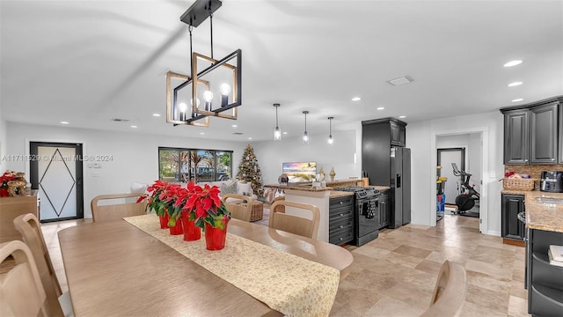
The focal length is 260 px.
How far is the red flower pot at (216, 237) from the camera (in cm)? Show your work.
Opposite edges: (227, 220), (207, 249)
True span: about 18.1 cm
Span in pixels = sqrt((227 - 207)^2 + (249 - 220)^2) = 35 px
Depth = focal length * true span / span in pixels = 260 * 18.1 / 35 = 134.5 cm
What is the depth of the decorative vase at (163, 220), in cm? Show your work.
Opposite edges: (163, 211), (166, 228)
True span: about 11.9 cm
Span in pixels = sqrt((166 - 163)^2 + (228 - 211)^2) = 17 px
Depth = focal length * true span / span in pixels = 260 * 11.9 / 17 = 182.0 cm
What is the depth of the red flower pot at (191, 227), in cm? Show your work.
Opposite edges: (187, 215), (187, 241)
True span: about 15.2 cm
Span in pixels = 241 - 215 = 26 px
Depth = focal length * true span / span in pixels = 260 * 15.2 / 26 = 152.0 cm
